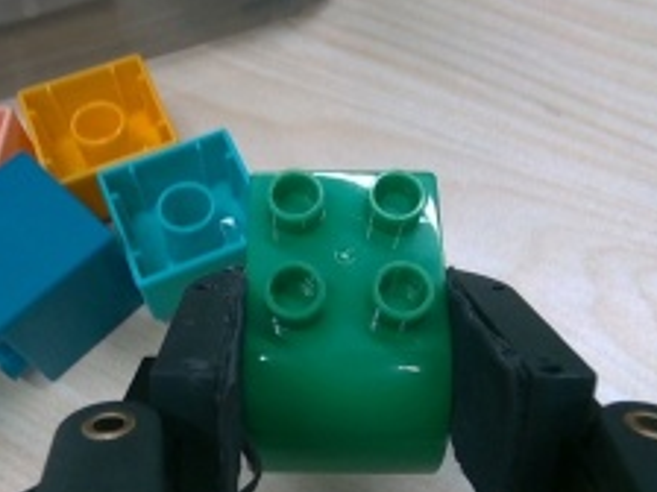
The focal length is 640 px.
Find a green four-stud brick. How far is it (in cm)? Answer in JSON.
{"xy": [344, 396], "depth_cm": 8.8}
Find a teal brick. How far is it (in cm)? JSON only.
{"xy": [183, 215], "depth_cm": 14.7}
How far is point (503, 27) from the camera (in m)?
0.198
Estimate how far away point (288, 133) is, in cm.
17.9
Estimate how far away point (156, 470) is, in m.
0.061
